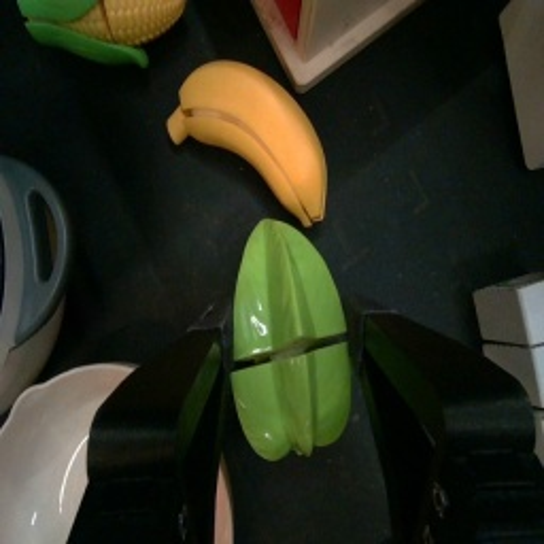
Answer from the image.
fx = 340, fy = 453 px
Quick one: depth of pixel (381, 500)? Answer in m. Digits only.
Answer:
0.181
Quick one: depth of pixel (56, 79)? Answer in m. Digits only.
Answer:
0.196
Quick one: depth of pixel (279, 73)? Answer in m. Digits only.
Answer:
0.198
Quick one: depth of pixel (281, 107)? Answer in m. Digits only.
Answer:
0.167
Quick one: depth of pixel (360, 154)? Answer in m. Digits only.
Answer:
0.195
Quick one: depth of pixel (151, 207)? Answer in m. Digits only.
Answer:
0.191
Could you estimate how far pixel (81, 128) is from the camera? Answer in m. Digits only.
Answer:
0.194
